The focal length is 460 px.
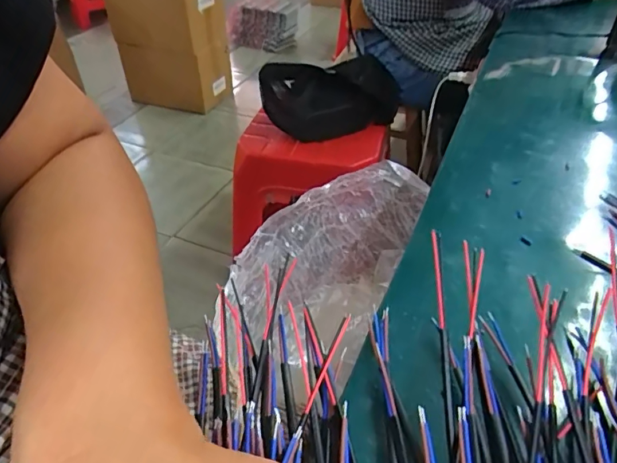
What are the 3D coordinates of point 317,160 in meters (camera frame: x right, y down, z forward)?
(0.016, -0.130, 0.846)

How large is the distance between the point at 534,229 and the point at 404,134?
4.067 ft

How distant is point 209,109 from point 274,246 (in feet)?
5.213

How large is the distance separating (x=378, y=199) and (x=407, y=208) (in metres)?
0.039

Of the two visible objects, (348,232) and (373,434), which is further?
(348,232)

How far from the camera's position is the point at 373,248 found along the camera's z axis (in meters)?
0.680

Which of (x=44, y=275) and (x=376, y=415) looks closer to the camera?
(x=44, y=275)

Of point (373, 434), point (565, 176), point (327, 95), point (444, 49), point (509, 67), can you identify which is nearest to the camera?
point (373, 434)

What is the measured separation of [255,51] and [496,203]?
2.456m

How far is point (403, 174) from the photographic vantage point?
58.1 centimetres

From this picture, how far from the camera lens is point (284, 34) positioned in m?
2.525

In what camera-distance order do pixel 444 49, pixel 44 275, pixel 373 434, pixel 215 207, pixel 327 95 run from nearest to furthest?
pixel 44 275 < pixel 373 434 < pixel 327 95 < pixel 444 49 < pixel 215 207

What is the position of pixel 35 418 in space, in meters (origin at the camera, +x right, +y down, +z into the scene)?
(-0.083, 0.057, 0.134)

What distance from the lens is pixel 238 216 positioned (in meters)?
0.967

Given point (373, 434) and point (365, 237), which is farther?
point (365, 237)

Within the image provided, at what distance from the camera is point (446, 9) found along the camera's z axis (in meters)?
1.004

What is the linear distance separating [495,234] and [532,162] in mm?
122

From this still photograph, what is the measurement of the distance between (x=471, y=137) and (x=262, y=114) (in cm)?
59.4

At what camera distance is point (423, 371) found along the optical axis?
10.47 inches

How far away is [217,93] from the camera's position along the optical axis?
2.050 m

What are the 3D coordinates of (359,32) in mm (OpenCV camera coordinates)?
(116, -457, 1063)

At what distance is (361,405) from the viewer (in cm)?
24.6

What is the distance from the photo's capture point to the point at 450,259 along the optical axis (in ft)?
1.078
